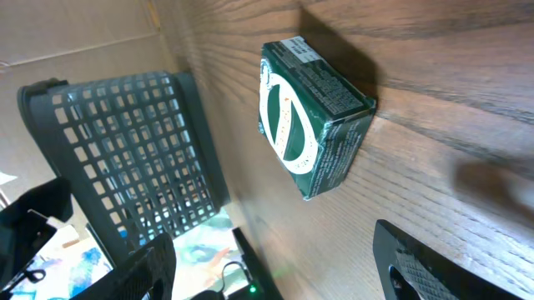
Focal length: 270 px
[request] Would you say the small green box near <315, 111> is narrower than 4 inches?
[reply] Yes
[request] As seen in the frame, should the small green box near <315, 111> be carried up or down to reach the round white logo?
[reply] Down
